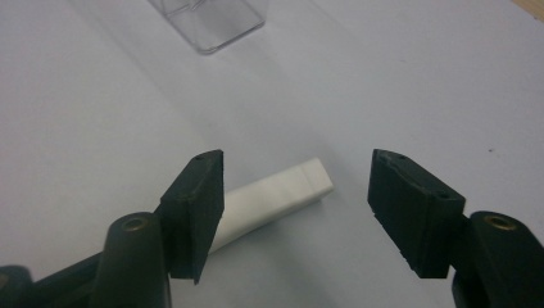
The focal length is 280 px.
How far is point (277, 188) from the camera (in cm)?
13.6
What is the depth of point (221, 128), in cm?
16.7
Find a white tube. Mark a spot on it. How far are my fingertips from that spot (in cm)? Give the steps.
Where the fingertips would meet: pixel (293, 169), depth ≈ 11.2 cm
White tube: pixel (267, 199), depth ≈ 13.2 cm
Forward = object depth − fingertip depth = 13.2 − 11.2 = 2.0 cm
Right of the fingertips ≈ -1.1 cm
Down from the fingertips ≈ 1.5 cm
Straight-line distance = √(forward² + right² + down²) = √(2.0² + (-1.1)² + 1.5²) = 2.7 cm
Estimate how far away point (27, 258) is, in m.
0.126
